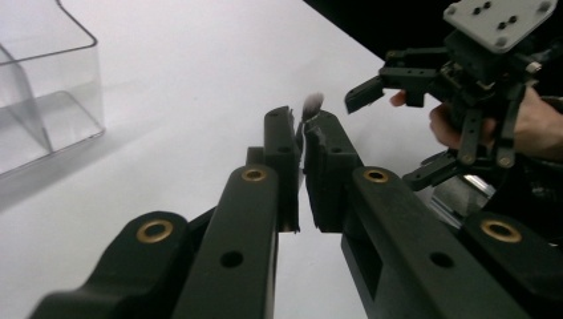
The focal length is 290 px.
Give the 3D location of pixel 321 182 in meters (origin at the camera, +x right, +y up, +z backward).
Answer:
(0.012, -0.007, -0.088)

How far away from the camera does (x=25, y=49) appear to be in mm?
204

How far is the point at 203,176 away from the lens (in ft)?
0.835

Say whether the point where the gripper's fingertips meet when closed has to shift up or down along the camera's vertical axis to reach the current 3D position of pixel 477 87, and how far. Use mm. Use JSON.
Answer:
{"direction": "up", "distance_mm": 53}

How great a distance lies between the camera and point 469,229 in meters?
0.063

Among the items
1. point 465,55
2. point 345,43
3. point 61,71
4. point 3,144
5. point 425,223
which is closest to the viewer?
point 425,223

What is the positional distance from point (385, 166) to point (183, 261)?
1.113 feet

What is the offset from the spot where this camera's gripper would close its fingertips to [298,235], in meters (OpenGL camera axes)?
(0.010, -0.072, -0.147)

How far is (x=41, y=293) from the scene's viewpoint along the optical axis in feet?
0.547

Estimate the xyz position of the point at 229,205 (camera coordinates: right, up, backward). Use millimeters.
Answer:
(-12, -11, -68)

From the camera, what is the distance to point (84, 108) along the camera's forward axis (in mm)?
208

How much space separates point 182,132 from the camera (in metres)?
0.275

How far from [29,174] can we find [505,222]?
0.875 ft

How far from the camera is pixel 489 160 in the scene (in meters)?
0.209

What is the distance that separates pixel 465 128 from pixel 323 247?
15.1cm

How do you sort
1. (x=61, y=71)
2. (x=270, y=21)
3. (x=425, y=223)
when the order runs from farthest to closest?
1. (x=270, y=21)
2. (x=61, y=71)
3. (x=425, y=223)

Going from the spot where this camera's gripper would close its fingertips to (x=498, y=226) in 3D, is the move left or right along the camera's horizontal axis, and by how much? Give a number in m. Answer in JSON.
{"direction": "right", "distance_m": 0.044}

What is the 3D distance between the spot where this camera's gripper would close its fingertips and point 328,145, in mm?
20

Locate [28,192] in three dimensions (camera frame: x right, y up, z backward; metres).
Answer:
(-0.173, -0.022, -0.195)

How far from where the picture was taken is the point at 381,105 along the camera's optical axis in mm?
454

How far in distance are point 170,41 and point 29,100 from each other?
0.208 metres

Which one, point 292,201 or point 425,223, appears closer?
point 425,223

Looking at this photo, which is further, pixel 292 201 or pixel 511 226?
pixel 292 201

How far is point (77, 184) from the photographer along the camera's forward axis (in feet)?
0.690

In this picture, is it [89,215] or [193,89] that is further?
[193,89]

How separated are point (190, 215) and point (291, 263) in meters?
0.090

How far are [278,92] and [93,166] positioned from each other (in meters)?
0.223
